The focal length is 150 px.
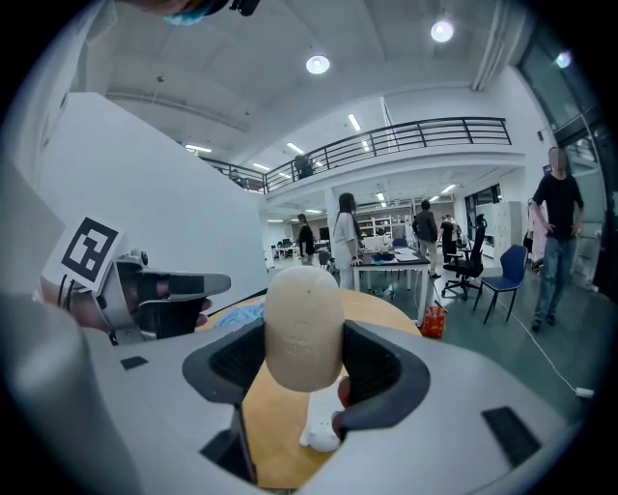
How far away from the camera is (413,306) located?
1598mm

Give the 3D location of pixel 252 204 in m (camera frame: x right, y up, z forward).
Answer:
(-1.066, 0.810, 2.583)

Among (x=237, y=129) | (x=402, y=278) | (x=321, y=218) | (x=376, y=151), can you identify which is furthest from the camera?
(x=321, y=218)

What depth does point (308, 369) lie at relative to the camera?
75 mm

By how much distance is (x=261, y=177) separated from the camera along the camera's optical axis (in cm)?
443.3

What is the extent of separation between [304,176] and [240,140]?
9.101ft

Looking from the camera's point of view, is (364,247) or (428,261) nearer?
(428,261)

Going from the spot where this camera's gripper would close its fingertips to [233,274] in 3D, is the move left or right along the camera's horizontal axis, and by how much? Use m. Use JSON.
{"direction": "left", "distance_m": 1.134}

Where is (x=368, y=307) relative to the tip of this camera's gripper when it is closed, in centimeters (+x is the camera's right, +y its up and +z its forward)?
(28.2, -22.8, 52.0)

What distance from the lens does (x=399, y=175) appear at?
293.6cm

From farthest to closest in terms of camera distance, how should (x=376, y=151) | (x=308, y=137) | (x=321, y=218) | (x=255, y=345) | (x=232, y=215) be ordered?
(x=321, y=218) > (x=308, y=137) > (x=376, y=151) > (x=232, y=215) > (x=255, y=345)

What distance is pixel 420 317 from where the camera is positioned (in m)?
1.228

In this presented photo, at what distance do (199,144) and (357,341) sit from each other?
6.363 meters

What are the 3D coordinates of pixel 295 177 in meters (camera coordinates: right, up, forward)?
(-0.407, 2.141, 4.193)

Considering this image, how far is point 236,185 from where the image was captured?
2.235m

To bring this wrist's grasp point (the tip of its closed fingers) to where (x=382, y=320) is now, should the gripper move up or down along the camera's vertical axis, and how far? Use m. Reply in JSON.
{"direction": "down", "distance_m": 0.236}

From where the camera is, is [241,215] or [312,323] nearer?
[312,323]

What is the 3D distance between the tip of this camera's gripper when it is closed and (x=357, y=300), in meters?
0.706

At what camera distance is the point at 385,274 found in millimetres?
2919

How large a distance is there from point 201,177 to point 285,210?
130.05 inches

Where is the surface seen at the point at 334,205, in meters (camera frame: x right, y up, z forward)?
(0.628, 1.048, 3.522)

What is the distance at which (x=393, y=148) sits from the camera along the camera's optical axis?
9.761 ft

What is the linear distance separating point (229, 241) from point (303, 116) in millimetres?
4169

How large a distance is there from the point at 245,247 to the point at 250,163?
4818mm

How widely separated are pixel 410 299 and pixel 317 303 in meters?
2.351

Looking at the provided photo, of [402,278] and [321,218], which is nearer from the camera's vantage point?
[402,278]

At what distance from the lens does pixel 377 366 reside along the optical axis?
0.055 m
